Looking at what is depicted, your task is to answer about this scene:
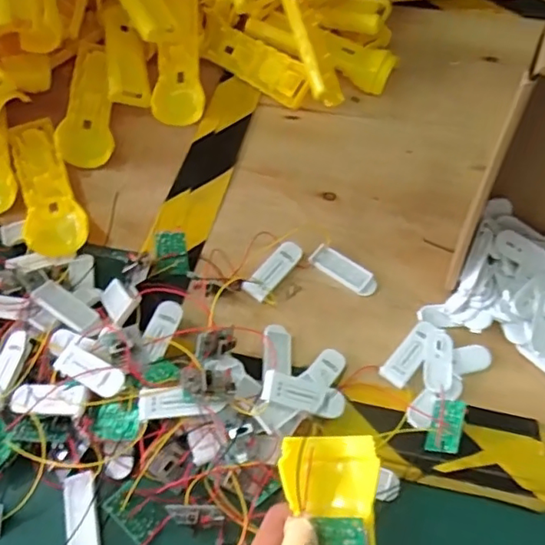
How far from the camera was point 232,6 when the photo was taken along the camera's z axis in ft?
1.93

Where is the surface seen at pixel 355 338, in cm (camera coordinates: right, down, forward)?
(6.4, 5.1, 43.2)

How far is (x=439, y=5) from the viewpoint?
0.66m

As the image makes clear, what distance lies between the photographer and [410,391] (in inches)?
15.91

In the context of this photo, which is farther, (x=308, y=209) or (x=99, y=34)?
(x=99, y=34)

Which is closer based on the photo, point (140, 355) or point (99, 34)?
point (140, 355)

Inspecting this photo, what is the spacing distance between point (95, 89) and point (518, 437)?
0.49m

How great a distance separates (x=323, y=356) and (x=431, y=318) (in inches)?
3.59

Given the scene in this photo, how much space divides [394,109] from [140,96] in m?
0.25

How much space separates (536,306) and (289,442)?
22.4cm

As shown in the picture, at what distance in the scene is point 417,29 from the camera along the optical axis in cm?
63.8

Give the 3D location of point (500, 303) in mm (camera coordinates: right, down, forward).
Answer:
(168, 23, 416)

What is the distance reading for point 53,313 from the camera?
1.401 feet

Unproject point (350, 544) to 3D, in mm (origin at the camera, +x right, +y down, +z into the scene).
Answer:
(38, 131, 272)

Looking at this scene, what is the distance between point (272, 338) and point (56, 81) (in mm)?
364

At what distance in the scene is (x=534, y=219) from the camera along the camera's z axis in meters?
0.44

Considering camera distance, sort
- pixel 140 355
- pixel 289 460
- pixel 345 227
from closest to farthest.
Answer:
pixel 289 460 → pixel 140 355 → pixel 345 227

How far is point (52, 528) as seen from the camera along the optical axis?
380mm

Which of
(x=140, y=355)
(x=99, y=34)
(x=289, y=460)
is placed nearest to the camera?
(x=289, y=460)

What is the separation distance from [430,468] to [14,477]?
0.29 meters

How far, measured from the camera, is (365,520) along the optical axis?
0.28 metres

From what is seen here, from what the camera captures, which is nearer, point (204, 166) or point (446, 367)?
point (446, 367)

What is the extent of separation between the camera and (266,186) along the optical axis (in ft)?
1.67
